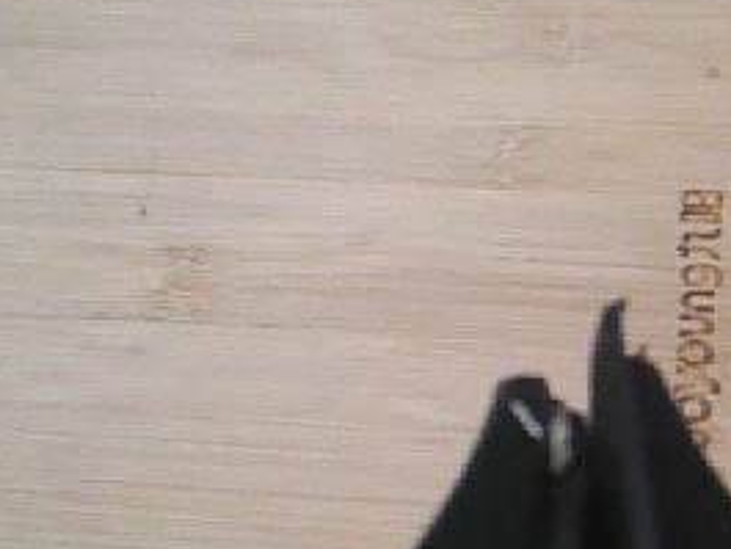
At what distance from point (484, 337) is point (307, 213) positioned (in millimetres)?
59

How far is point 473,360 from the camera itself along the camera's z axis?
299 millimetres

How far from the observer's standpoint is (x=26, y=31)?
398 millimetres

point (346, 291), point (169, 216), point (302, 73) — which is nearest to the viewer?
point (346, 291)

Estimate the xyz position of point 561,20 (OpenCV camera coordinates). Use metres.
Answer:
(0.053, -0.069, 0.365)

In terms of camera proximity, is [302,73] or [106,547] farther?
[302,73]

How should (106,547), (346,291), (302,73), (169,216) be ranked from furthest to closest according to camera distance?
(302,73), (169,216), (346,291), (106,547)

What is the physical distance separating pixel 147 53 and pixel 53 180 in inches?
1.92

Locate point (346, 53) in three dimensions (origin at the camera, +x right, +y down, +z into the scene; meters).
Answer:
(-0.006, -0.060, 0.371)

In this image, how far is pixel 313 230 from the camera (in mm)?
331

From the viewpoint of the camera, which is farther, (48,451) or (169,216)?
(169,216)

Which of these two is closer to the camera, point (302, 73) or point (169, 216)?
point (169, 216)

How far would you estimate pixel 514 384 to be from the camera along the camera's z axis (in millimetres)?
111

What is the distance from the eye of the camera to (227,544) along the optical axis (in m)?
0.281

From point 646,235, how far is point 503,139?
0.049m

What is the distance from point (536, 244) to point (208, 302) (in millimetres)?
76

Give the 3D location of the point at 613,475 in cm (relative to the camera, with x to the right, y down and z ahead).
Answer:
(1.7, 1.4, 9.4)

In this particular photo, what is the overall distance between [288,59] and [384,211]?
0.065 meters

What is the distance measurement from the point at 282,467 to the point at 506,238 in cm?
7.4

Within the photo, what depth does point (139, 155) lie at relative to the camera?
1.173 feet

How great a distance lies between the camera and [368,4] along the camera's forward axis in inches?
15.08

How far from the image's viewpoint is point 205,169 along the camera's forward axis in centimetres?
35.0

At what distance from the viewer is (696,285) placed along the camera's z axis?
0.301m
